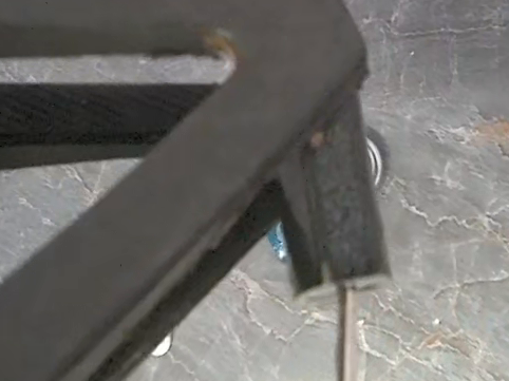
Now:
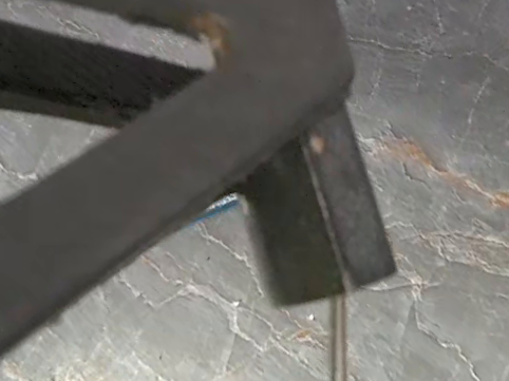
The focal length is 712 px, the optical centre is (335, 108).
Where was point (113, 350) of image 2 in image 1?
out of view
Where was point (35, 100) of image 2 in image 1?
moved
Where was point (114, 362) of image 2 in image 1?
out of view
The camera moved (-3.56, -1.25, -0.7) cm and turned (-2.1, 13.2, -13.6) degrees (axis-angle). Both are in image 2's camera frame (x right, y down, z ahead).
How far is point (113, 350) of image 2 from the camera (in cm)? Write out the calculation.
In image 1: out of view, so can't triangulate
Depth ≈ 31.6 cm
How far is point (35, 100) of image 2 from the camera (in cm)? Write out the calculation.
In image 1: it moved, so can't triangulate
Depth ≈ 10.3 cm
